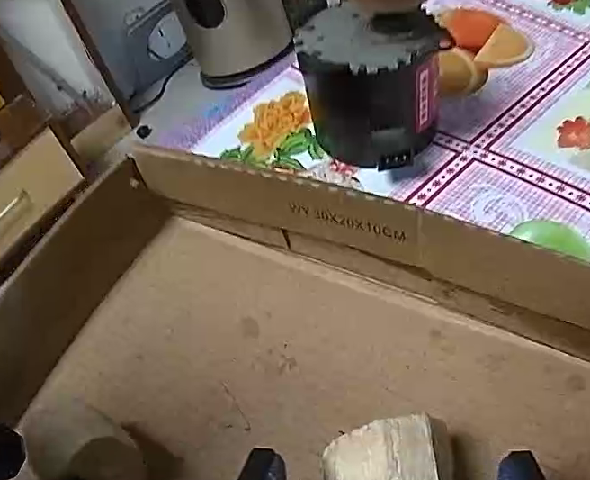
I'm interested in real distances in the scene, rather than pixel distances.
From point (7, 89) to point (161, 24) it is 64 centimetres.
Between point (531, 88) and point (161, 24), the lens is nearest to point (531, 88).
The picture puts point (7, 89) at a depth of 170 centimetres.
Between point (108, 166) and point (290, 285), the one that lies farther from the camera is point (108, 166).
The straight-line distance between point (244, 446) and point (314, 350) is 4 centimetres.
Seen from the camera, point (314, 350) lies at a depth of 18 centimetres.
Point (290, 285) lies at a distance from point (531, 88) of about 16 centimetres.
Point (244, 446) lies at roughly 16 centimetres from the camera.
